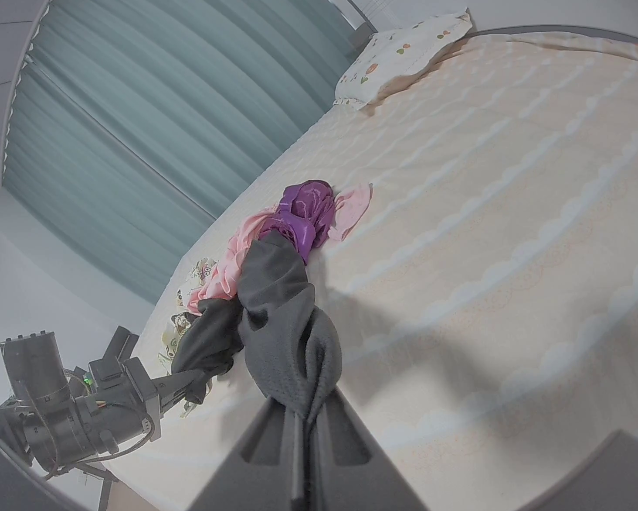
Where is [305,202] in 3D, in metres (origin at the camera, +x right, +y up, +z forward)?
(-0.021, 0.087, 0.364)

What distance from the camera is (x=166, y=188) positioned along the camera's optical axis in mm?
1584

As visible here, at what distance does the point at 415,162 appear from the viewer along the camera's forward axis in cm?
30.6

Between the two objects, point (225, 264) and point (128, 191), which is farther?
point (128, 191)

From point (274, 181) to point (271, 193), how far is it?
0.13 metres

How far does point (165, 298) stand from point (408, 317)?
131.8 cm

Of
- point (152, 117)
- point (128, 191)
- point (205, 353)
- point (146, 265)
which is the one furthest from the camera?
point (146, 265)

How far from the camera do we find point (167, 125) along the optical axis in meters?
1.29

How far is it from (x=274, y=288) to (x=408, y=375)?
0.14 meters

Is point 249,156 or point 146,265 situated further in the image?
point 146,265

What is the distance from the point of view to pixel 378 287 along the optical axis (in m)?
0.23

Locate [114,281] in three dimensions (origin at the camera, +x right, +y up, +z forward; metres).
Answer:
(-2.471, -0.305, 2.087)

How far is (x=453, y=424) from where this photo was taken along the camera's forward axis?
0.11m

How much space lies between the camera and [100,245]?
1803 millimetres

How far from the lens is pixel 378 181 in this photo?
1.122ft

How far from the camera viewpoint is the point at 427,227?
0.746ft

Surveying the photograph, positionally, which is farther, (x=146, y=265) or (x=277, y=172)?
(x=146, y=265)

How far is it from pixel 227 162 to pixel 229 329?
5.187ft

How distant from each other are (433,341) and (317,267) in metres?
0.19

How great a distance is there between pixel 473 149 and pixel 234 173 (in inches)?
65.72

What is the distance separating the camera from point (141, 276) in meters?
2.14

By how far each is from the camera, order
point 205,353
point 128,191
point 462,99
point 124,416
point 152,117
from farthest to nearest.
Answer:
point 128,191 → point 152,117 → point 462,99 → point 205,353 → point 124,416

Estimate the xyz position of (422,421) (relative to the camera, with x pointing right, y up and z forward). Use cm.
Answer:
(7.2, -11.0, 12.4)
